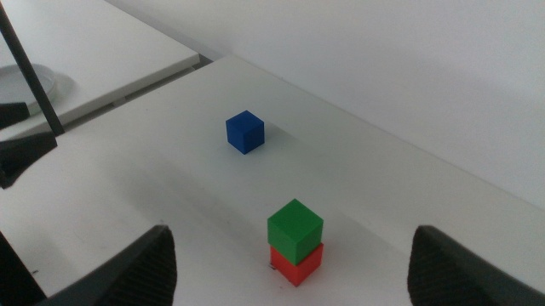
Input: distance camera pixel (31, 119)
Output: 75.5 centimetres
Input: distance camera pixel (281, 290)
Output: 50.6 centimetres
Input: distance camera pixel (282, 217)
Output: 46.6 centimetres
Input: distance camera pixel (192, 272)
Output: 52.4 centimetres
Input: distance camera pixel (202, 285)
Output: 51.1 centimetres
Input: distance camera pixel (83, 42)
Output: 98.7 centimetres
